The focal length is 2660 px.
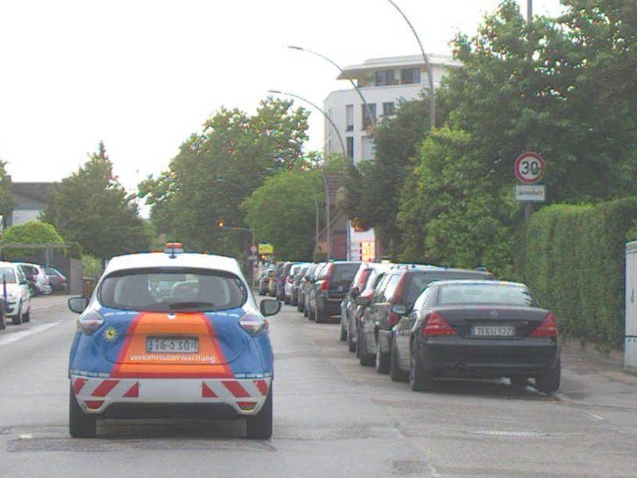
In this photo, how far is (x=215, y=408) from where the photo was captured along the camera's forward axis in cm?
2123

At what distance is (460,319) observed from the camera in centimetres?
3015

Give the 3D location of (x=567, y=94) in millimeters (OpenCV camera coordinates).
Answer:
(4743, -2729, 50970)

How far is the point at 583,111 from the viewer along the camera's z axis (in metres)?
50.1

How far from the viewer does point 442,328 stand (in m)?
30.3

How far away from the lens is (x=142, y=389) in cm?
2123

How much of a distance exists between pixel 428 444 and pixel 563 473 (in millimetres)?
2543

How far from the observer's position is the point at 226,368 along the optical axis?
21243mm

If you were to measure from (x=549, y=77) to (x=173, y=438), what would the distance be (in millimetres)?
29283

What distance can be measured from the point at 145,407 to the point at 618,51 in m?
29.6

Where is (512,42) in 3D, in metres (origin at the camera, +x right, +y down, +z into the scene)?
(3.67, -3.70, 50.68)

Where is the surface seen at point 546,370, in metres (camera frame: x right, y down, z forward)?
(2.57, 1.47, 30.10)

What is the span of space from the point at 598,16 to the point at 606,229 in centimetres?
1029

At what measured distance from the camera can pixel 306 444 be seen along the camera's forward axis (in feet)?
72.6

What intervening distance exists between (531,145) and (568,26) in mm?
2664

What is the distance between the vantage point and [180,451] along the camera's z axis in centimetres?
2098

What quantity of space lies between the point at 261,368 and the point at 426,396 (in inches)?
327

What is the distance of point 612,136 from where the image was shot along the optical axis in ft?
167
